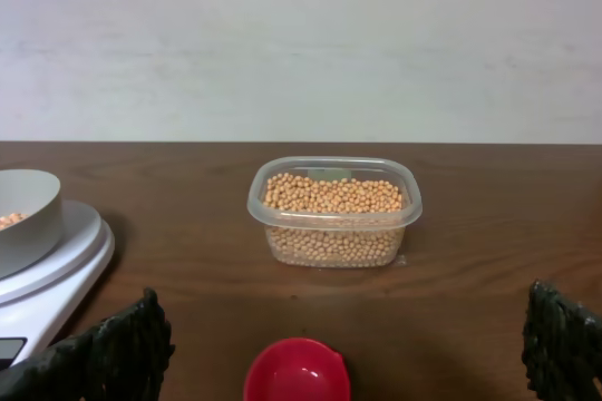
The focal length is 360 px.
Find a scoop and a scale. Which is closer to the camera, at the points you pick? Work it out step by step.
Scoop: at (295, 372), depth ≈ 24.0 cm
Scale: at (34, 299), depth ≈ 27.3 cm
Comparison: 24.0 < 27.3
Answer: scoop
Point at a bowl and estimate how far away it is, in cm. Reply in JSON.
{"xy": [21, 189], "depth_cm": 32.2}
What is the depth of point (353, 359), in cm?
26.7
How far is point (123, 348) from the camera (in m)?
0.078
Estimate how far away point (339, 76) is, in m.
0.551
